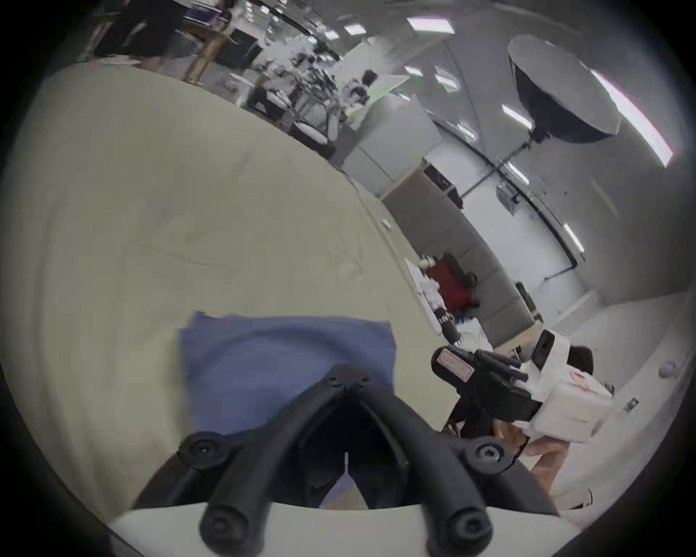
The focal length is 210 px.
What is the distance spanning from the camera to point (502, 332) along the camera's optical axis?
2.496 ft

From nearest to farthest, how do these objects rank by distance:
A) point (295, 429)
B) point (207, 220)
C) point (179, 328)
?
point (295, 429), point (179, 328), point (207, 220)

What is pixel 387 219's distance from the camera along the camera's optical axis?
1.070 meters

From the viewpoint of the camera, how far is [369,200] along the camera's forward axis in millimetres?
1060

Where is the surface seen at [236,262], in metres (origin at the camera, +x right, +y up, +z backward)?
(-0.138, 0.021, -0.228)

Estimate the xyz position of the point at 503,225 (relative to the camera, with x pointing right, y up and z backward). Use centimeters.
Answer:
(494.2, 173.1, -524.8)

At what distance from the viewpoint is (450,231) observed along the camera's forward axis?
3.289ft

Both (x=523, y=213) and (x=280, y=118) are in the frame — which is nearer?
(x=280, y=118)

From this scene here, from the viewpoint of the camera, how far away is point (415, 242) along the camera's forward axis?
3.676ft

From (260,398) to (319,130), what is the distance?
3176mm

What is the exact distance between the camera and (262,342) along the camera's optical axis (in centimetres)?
17.8

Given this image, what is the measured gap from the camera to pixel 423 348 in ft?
1.622

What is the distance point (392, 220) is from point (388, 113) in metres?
2.478

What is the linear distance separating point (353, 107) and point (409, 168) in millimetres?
1443

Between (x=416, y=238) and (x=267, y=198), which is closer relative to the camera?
(x=267, y=198)

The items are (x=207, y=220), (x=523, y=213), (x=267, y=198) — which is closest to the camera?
(x=207, y=220)

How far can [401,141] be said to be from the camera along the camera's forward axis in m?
2.709

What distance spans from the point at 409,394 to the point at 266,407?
0.959ft

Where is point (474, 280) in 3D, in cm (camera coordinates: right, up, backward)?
(59.2, -0.6, -86.0)

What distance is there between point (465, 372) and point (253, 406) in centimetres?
19.6

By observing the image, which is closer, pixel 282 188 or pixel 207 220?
pixel 207 220

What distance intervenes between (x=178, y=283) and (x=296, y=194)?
360 mm

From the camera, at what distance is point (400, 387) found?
12.93 inches
